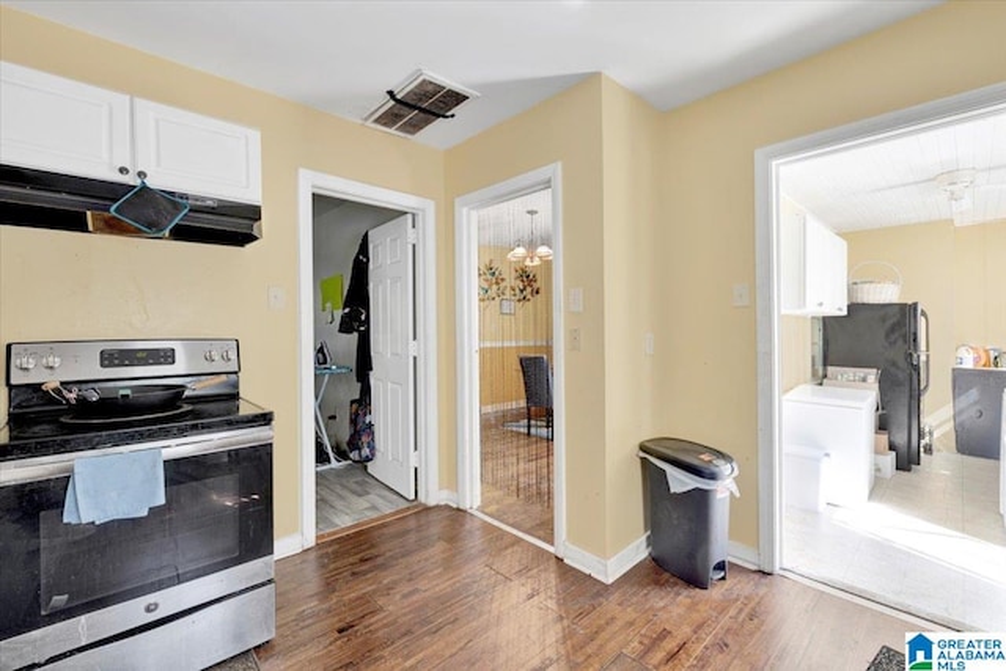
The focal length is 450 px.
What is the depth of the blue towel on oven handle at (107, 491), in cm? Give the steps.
Endpoints: (66, 493), (164, 481)
Actual span ≈ 31.2 cm
Span in the image = √((164 - 66)² + (493 - 481)²) = 99 px
Distance from the camera = focal length × actual span / span in the image = 450 × 31.2 / 99 = 141.8 cm
